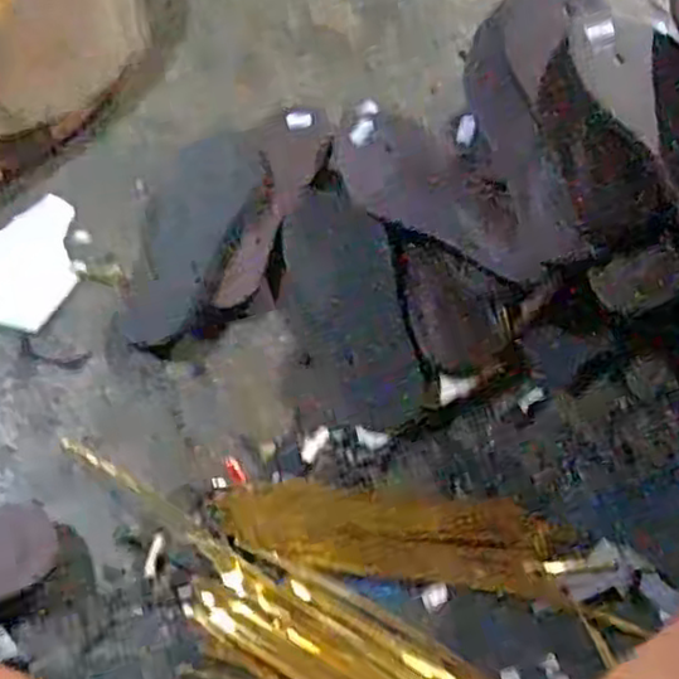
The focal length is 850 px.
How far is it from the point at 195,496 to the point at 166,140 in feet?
1.229

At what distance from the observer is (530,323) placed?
723 millimetres

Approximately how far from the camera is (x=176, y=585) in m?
0.639

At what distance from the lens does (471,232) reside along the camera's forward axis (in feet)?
2.385

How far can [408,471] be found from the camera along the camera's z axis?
0.697 meters

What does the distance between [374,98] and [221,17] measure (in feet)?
0.768

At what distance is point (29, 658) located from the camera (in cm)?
60.6

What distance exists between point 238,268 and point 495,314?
0.236 metres

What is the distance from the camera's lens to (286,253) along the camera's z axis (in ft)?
2.546

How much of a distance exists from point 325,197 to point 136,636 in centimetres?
40.9

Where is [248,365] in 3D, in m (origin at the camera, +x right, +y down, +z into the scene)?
(-0.078, 0.023, 0.734)

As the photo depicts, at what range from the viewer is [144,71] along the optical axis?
895mm

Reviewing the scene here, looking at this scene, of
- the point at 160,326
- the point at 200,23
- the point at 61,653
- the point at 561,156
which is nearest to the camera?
the point at 61,653

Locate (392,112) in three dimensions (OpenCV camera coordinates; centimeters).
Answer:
(5.1, -21.7, 80.6)

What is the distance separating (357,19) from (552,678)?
0.685m

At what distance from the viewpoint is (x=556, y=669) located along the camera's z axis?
594 millimetres

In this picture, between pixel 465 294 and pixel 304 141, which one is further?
pixel 304 141

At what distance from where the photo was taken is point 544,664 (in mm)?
596

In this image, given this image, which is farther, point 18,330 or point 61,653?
point 18,330

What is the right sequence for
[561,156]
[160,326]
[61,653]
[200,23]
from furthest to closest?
[200,23], [160,326], [561,156], [61,653]

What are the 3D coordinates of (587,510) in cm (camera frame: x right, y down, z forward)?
(19.1, 13.2, 65.6)

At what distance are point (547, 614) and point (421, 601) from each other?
0.091 meters

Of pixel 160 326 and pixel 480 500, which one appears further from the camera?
pixel 160 326
